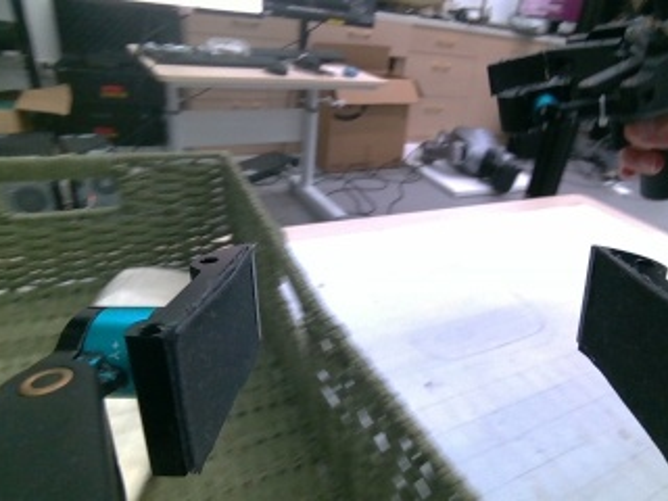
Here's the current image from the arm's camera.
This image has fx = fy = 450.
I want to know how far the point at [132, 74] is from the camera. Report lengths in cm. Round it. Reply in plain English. From the lens, the point at [132, 74] is about 257 centimeters away.
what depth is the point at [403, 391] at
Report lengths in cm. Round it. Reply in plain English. The camera is separated from the point at [403, 391] by 34 centimeters.
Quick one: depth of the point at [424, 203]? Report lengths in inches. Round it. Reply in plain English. The estimated depth of the point at [424, 203] from the camera is 94 inches.
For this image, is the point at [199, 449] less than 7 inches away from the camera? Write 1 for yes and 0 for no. 1
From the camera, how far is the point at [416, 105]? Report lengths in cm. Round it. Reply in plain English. The estimated depth of the point at [416, 105] from the camera is 302 centimeters.
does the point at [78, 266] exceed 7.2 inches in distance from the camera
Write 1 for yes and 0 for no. 1
